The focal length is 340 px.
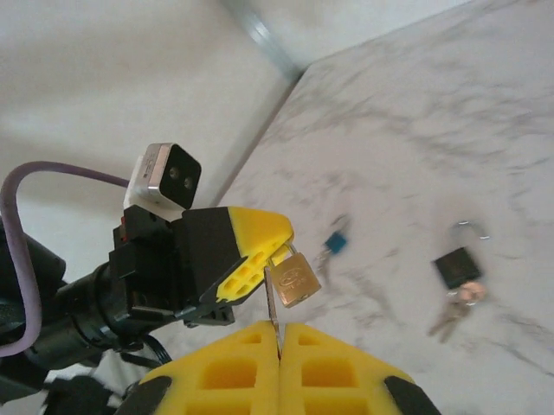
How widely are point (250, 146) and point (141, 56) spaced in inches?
12.21

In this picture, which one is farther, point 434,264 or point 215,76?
point 215,76

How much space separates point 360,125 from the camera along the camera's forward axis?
20.94 inches

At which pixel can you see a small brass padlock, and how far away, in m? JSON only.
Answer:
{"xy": [296, 277], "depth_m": 0.200}

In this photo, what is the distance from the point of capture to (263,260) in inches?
8.42

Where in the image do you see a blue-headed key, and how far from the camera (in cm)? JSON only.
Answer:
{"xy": [332, 245], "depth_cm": 41.4}

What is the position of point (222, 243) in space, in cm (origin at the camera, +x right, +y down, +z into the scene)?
(-3.2, 2.0, 20.3)

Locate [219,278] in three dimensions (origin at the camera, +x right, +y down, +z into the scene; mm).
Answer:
(-33, 39, 196)

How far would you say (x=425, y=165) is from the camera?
395 millimetres

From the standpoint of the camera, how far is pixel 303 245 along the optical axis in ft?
1.528

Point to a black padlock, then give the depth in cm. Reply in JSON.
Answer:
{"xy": [457, 266], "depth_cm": 28.9}

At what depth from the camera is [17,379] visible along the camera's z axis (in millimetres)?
230

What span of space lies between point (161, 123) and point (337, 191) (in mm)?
447

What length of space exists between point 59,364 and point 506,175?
39.9 centimetres

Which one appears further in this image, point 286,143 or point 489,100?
point 286,143

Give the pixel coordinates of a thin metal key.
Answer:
(273, 308)

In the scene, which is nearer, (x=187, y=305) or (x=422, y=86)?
(x=187, y=305)

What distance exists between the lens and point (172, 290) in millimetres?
210

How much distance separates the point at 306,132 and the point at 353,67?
0.162 metres

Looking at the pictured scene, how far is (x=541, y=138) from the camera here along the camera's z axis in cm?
31.4

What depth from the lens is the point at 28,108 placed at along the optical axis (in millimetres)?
597
